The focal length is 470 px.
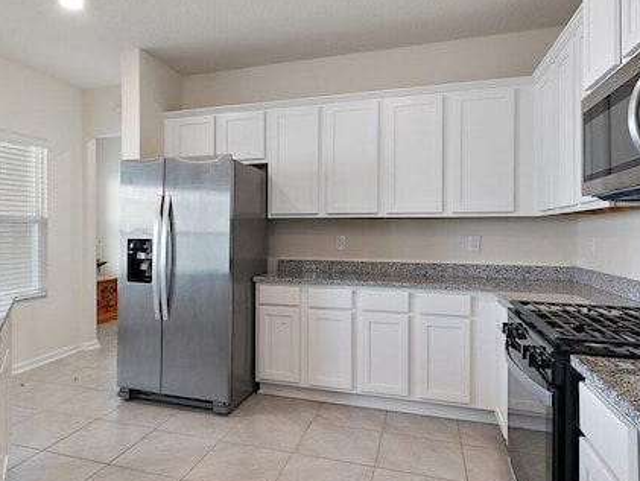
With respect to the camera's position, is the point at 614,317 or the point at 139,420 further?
the point at 139,420

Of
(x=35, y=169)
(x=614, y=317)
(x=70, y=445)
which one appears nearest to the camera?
(x=614, y=317)

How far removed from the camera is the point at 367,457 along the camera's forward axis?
2.74 metres

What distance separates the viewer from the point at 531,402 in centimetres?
176

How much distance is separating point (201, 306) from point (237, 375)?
57 centimetres

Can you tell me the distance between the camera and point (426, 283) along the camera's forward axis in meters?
3.33

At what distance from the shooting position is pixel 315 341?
3.48m

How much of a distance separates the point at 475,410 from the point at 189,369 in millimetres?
1942

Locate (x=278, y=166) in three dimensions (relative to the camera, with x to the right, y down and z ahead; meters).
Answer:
(-0.34, -0.60, 3.77)

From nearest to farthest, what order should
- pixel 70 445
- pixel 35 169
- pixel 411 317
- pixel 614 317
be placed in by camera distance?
pixel 614 317, pixel 70 445, pixel 411 317, pixel 35 169

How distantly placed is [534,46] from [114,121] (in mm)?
3841

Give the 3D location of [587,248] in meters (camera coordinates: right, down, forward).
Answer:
(1.75, 0.05, 3.37)

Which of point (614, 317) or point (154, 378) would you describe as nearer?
point (614, 317)

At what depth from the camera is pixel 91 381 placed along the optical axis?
378cm

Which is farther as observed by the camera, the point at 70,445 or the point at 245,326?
the point at 245,326

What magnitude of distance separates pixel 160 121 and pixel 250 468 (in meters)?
2.85

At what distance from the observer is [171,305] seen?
3283 mm

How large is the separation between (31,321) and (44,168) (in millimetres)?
1453

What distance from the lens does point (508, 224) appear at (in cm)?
373

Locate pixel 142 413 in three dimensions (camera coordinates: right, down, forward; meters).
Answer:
(-1.24, 1.20, 3.19)

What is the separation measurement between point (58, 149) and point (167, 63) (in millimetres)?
1469

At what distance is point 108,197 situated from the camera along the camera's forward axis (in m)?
6.89

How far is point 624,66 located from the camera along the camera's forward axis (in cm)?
162
